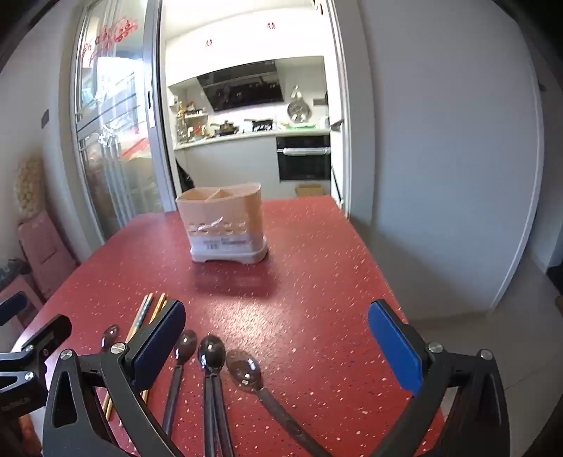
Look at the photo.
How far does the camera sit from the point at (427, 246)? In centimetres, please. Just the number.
56.8
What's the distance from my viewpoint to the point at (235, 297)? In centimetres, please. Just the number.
31.9
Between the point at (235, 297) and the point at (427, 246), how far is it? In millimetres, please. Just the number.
604
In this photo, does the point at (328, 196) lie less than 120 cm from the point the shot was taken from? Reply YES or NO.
YES
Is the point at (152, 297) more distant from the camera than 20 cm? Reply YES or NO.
YES
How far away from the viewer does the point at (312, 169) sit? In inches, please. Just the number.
77.7
